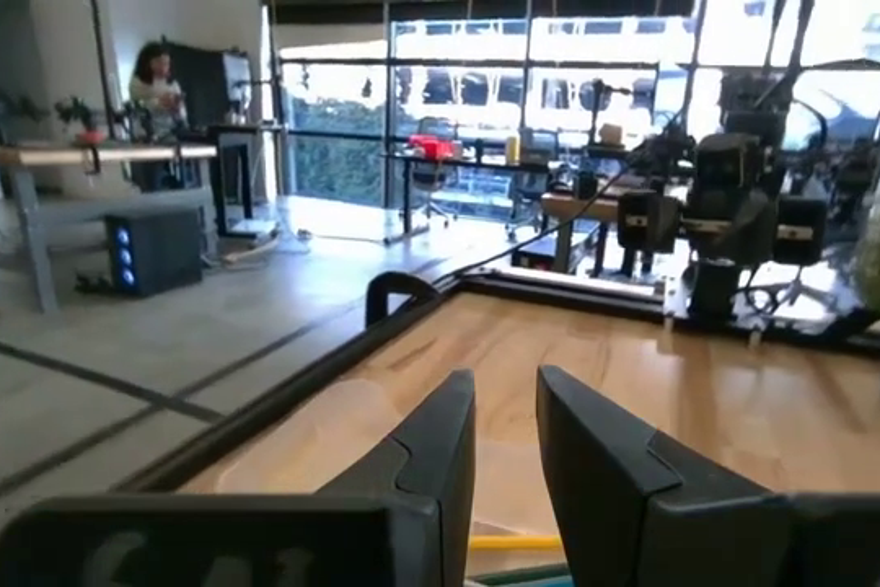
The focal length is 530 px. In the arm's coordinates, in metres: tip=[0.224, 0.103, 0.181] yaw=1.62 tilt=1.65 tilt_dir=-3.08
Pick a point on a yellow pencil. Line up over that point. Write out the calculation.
Yellow pencil: pixel (483, 543)
Spot straight below the gripper: below the picture
Offset right in the picture ≈ 0.014 m
Offset up in the picture ≈ 0.177 m
Picture right, in the arm's axes = (cos(yaw), sin(yaw)) = (cos(1.62), sin(1.62)) = (-0.049, 0.999)
Picture up, in the arm's axes = (-sin(yaw), cos(yaw)) = (-0.999, -0.049)
Move = offset right × picture right + offset up × picture up = 0.014 × (-0.049, 0.999) + 0.177 × (-0.999, -0.049) = (-0.178, 0.005) m
Goal = tip + move = (0.224, 0.103) + (-0.178, 0.005) = (0.046, 0.108) m
Length of the move = √((-0.178)² + 0.005²) = 0.178 m
Lined up already (within 0.02 m)? 0.178 ≥ 0.02, so no
